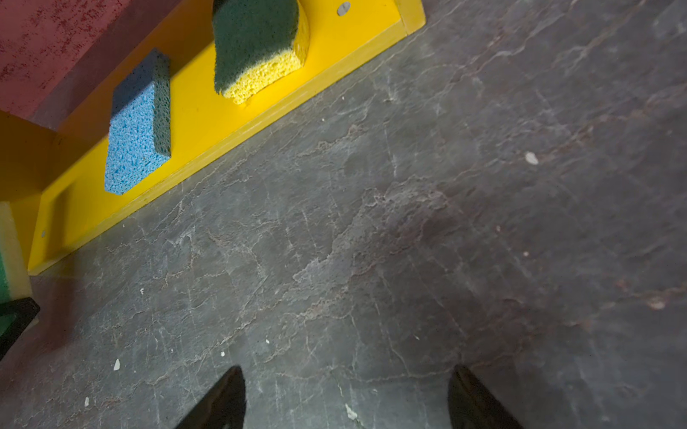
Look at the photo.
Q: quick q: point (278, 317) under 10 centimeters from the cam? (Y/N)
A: N
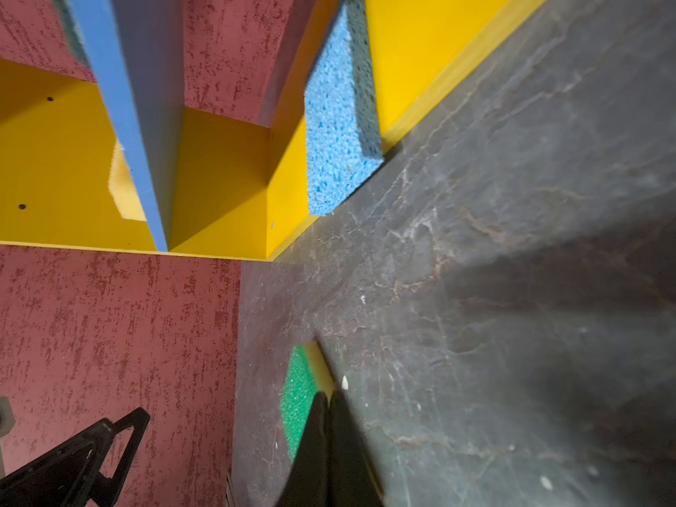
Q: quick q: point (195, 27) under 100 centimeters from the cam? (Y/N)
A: Y
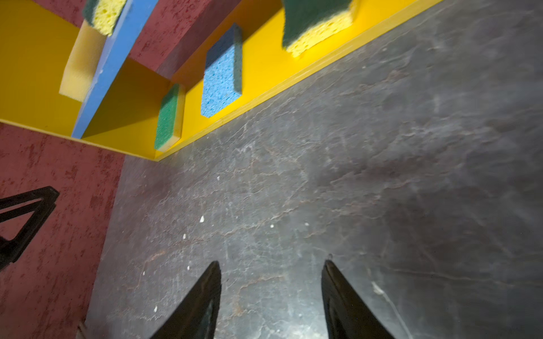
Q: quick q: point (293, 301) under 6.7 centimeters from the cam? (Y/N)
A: N
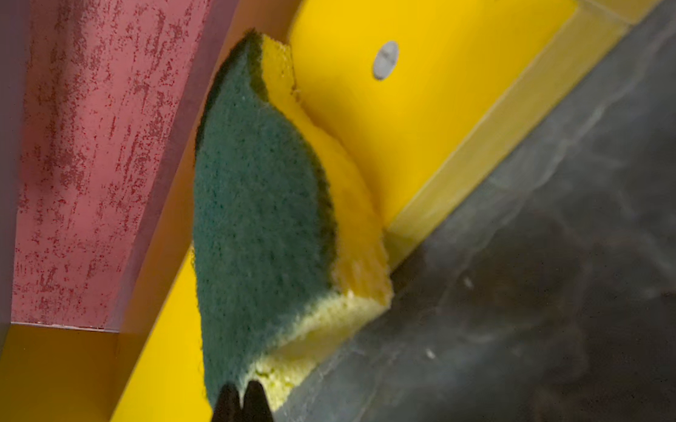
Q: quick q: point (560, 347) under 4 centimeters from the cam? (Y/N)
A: N
